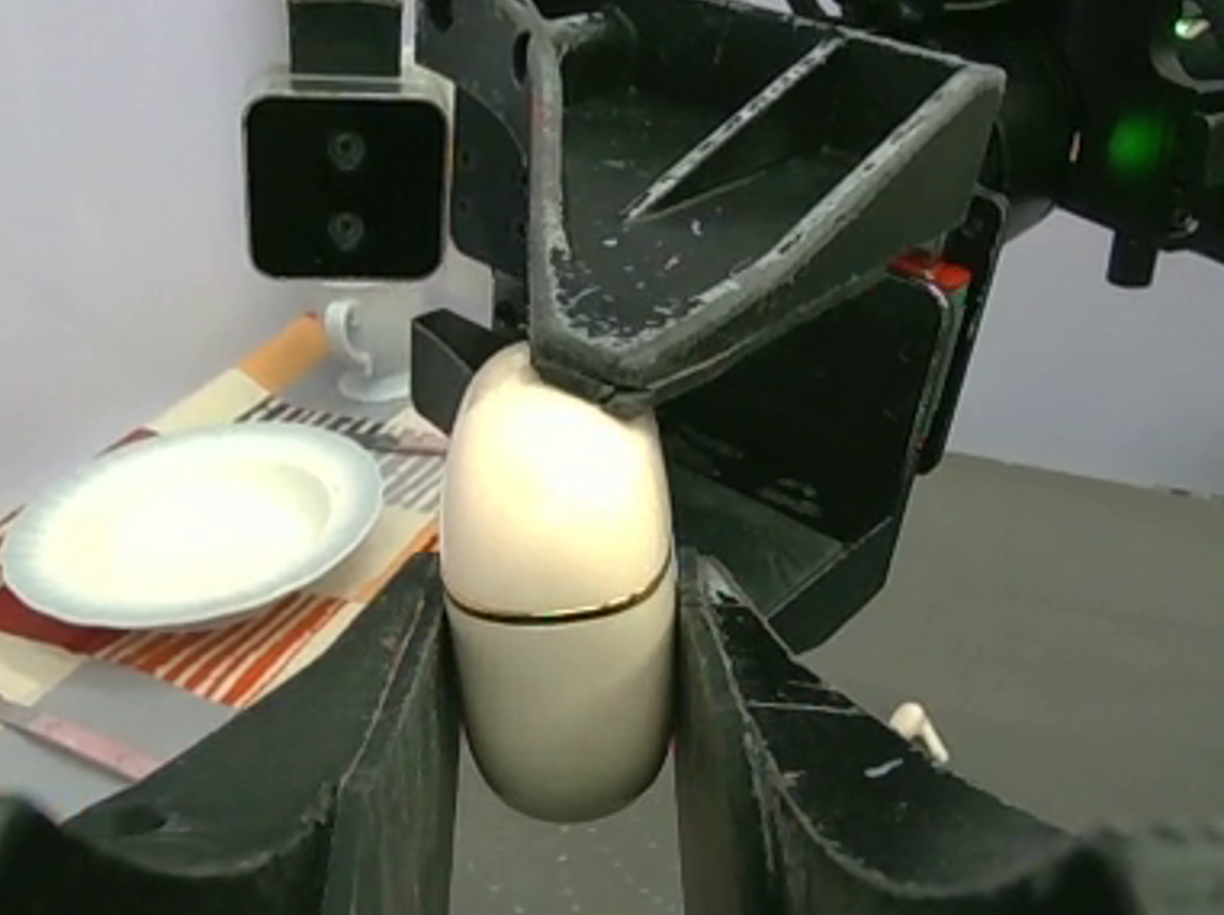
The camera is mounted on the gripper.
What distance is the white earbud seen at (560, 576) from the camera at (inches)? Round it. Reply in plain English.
The depth of the white earbud seen at (560, 576) is 4 inches.
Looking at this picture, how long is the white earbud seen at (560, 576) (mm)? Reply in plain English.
Lengthwise, the white earbud seen at (560, 576) comes in at around 43 millimetres.
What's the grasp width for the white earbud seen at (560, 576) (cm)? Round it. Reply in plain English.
Edge to edge, the white earbud seen at (560, 576) spans 2 centimetres.
